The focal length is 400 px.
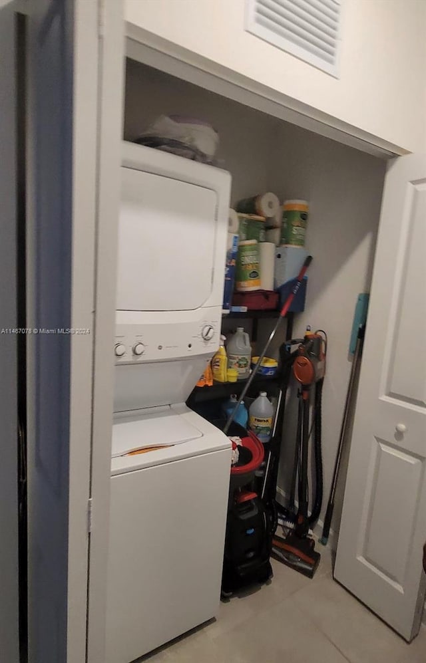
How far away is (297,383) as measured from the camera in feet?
7.48

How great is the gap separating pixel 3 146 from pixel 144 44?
41 cm

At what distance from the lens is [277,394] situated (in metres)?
2.17

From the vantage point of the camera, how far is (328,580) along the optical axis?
193 cm

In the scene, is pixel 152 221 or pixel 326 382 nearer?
pixel 152 221

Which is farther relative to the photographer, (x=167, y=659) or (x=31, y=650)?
(x=167, y=659)

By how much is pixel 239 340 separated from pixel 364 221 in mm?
844

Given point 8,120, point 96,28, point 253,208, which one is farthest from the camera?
point 253,208

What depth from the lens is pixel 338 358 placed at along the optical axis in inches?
81.6

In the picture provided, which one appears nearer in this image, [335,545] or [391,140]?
[391,140]

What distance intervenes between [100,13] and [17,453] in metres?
0.88

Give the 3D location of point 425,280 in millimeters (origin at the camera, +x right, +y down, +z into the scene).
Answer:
(812, -193, 1516)

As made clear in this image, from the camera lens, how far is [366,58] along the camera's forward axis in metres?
1.29

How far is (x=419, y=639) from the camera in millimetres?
1657

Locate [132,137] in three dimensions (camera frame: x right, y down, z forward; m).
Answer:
(-0.36, -0.86, 1.77)

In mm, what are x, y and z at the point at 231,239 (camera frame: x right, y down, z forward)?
(82, -412, 1779)

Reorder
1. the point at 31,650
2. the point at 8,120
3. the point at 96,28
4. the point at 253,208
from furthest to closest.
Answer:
the point at 253,208 → the point at 31,650 → the point at 8,120 → the point at 96,28

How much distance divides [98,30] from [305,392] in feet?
5.89

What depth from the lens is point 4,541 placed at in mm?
934

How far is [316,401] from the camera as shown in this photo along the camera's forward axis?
7.11 ft

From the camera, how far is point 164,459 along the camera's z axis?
1332 mm

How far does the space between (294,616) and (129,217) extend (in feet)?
5.84

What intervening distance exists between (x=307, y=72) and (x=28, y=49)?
76cm
